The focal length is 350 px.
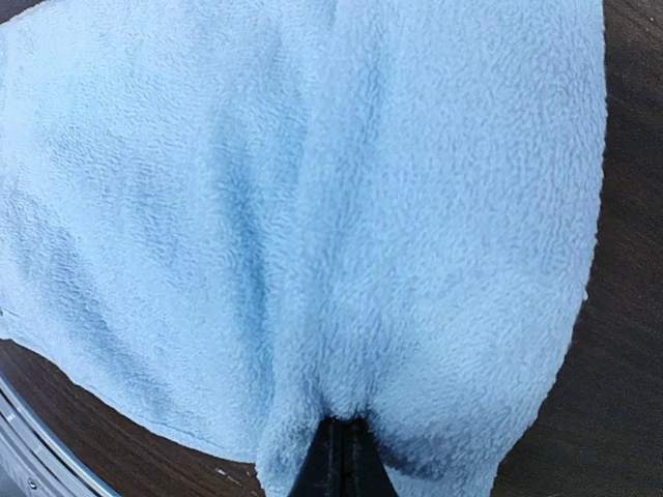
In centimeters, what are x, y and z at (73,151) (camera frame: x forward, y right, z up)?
(10.4, -10.0, 3.6)

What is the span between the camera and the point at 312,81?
0.271 feet

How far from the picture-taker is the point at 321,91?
8.2cm

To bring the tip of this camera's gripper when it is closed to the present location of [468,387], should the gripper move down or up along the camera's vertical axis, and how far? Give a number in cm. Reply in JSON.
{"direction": "up", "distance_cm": 2.0}

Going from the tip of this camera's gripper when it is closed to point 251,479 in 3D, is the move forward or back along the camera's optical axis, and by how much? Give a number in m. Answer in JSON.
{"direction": "forward", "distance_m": 0.019}

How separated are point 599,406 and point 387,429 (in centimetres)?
7.1

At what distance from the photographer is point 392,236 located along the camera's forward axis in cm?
7.9

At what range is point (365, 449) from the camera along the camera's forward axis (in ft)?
0.24

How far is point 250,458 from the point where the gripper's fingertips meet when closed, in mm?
34

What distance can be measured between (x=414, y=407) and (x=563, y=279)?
0.05 m

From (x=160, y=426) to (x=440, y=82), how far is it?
14.0 centimetres

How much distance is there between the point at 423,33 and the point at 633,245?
8.4cm

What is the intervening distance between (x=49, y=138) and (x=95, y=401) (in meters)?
0.12

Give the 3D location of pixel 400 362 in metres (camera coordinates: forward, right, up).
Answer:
(0.080, 0.015, -0.028)

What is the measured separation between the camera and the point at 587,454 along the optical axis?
84 mm

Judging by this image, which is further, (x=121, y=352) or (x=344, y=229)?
(x=121, y=352)

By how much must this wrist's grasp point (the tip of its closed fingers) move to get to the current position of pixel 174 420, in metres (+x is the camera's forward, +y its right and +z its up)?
(0.011, -0.058, -0.006)

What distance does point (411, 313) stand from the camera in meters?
0.08

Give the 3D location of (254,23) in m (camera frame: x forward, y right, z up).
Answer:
(0.085, -0.024, 0.064)

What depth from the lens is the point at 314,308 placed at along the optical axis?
3.30 inches

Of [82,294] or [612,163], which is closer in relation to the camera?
[612,163]

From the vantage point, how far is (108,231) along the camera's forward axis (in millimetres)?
102

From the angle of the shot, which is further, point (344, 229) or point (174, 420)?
point (174, 420)

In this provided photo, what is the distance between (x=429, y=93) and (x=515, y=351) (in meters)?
0.06

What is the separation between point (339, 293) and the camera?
0.08m
